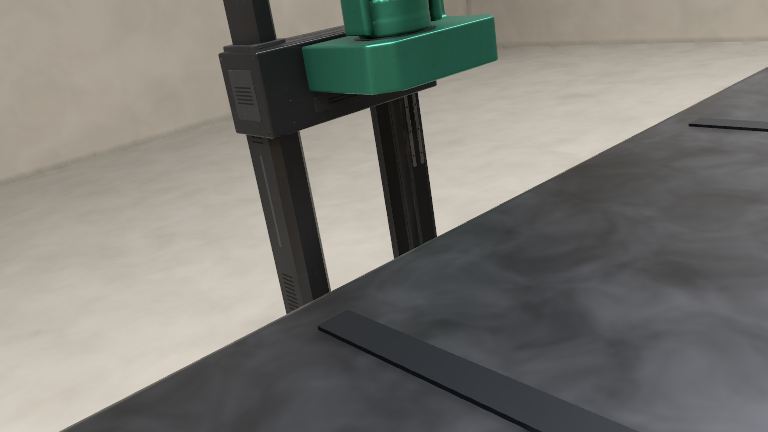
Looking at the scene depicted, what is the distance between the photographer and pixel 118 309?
8.251 ft

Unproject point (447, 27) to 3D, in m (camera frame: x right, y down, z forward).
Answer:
(0.120, -0.355, 1.300)

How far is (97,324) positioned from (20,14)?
10.509 ft

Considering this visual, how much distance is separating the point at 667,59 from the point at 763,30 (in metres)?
0.832

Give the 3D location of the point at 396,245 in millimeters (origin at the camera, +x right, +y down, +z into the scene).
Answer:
(33, 77, 1802)

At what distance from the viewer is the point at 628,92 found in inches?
177.15

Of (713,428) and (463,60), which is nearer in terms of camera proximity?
(713,428)

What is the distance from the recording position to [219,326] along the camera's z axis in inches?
89.29

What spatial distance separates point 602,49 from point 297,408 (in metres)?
6.407

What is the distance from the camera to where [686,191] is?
0.542 meters

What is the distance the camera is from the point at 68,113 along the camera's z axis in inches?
196.21

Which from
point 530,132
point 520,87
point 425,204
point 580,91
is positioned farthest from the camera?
point 520,87

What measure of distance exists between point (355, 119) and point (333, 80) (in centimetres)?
370.1

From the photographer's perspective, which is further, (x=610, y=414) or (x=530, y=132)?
(x=530, y=132)

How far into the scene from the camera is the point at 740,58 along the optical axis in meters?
4.963

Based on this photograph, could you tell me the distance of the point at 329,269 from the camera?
2.565 m

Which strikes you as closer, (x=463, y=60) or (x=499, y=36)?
(x=463, y=60)

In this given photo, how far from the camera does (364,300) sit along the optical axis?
0.450 meters

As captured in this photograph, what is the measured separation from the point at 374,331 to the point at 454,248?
125 millimetres

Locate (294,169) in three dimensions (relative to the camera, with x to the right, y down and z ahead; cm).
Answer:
(-18.8, -9.8, 145.0)

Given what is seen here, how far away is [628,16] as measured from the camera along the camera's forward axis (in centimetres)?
620.1

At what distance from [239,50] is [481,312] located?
1.094 m

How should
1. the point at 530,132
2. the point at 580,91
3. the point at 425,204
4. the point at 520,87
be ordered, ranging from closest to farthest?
1. the point at 425,204
2. the point at 530,132
3. the point at 580,91
4. the point at 520,87
